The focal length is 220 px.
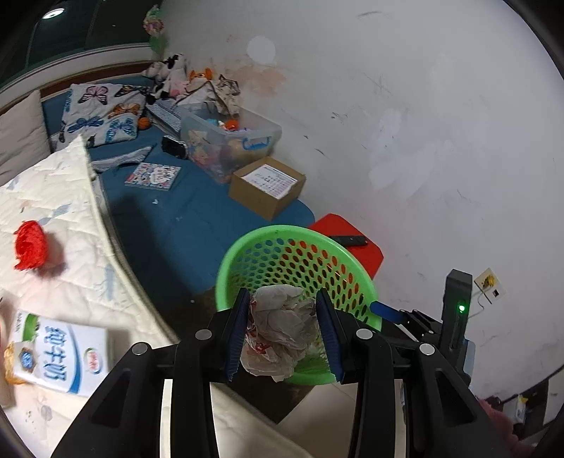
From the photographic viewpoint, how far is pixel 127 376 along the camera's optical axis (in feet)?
0.161

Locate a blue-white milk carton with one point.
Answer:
(59,356)

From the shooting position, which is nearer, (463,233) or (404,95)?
(404,95)

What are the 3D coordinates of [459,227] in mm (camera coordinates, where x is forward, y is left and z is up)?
(591, -648, 45)

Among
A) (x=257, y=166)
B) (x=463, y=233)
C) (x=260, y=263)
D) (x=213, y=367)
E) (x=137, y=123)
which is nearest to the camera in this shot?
(x=213, y=367)

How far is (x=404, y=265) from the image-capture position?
0.789 metres

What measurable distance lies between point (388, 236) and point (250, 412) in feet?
2.625

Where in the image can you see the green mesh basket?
[246,254]

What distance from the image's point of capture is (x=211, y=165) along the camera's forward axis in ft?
2.750

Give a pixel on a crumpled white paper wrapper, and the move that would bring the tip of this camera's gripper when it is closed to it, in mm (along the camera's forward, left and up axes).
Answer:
[280,333], offset (-22, 0, -15)

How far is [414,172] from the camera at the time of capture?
632 millimetres

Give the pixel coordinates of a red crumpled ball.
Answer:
(30, 244)

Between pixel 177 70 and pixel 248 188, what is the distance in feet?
3.528

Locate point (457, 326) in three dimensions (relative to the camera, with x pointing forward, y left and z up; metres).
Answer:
(0.134, -0.157, -0.077)

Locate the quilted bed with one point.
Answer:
(71,218)

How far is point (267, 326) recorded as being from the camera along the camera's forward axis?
0.363 ft

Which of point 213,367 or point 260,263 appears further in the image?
point 260,263

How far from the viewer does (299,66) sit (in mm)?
686

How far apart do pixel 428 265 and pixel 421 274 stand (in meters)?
0.055

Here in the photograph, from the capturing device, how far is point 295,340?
0.358 ft

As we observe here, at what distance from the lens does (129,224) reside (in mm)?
591

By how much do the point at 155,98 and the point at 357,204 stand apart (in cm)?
138.9
